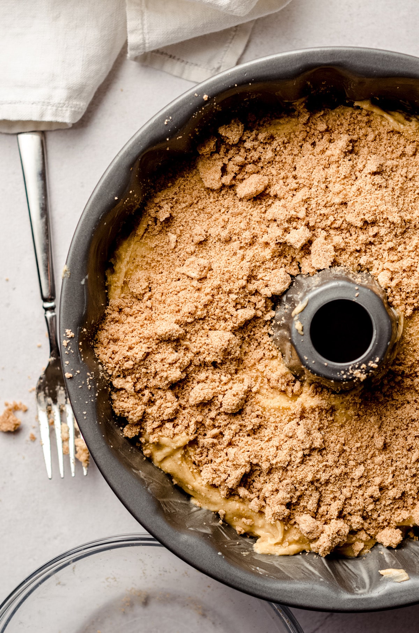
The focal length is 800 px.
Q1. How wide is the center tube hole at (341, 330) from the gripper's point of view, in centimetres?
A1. Around 3.0 centimetres across.

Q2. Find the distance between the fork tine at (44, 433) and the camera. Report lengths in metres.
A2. Around 0.407 metres.

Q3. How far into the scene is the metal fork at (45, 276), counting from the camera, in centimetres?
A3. It's roughly 40.9 centimetres from the lens.

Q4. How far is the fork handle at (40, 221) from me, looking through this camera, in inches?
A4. That's 16.1 inches.

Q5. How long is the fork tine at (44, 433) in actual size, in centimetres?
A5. Looks like 4.3 centimetres.

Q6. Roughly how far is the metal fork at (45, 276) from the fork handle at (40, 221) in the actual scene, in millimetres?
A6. I get 28 millimetres.

